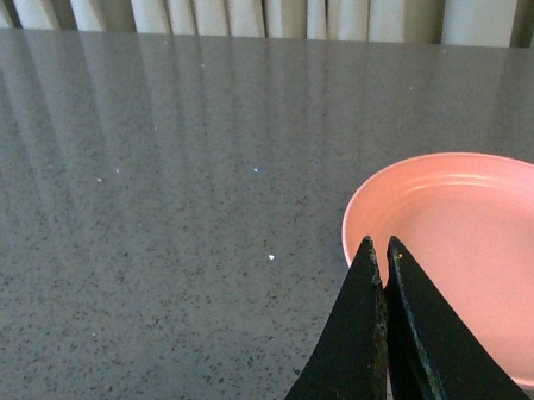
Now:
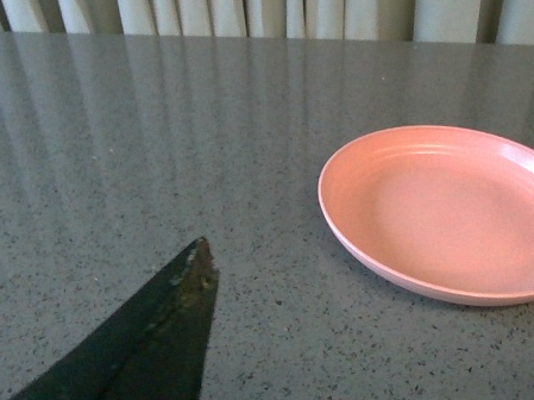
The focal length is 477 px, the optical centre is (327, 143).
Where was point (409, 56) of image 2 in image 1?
[438, 62]
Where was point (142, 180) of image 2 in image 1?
[149, 209]
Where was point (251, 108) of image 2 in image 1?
[268, 123]
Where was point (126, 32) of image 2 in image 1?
[139, 31]
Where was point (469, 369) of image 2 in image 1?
out of view
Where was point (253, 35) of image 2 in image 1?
[272, 35]
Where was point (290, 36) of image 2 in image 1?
[311, 37]
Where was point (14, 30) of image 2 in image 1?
[25, 27]
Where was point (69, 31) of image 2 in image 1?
[81, 29]
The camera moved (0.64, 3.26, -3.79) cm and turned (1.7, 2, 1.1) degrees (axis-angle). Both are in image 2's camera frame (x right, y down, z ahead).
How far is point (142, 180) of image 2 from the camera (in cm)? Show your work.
In image 1: (149, 209)
Lens distortion: small
With the camera's turn undone = (149, 209) rotated by (-1.7, -2, -1.1) degrees = (130, 228)
Shift in y = 228 - 180 = 48 px
Pixels from centre = 228 - 143 = 85 px
Depth = (focal length * move down - pixels from centre * move ahead) / shift = (477 * 3.26 - 85 * (-3.79)) / 48 = (1555.02 - (-322.15)) / 48 = 1877.17 / 48 = 39.1 cm
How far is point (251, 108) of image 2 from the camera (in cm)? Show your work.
In image 1: (268, 123)
Lens distortion: small
With the camera's turn undone = (268, 123) rotated by (-1.7, -2, -1.1) degrees = (251, 138)
Shift in y = 138 - 108 = 30 px
Pixels from centre = 138 - 143 = -5 px
Depth = (focal length * move down - pixels from centre * move ahead) / shift = (477 * 3.26 - (-5) * (-3.79)) / 30 = (1555.02 - 18.95) / 30 = 1536.07 / 30 = 51.2 cm
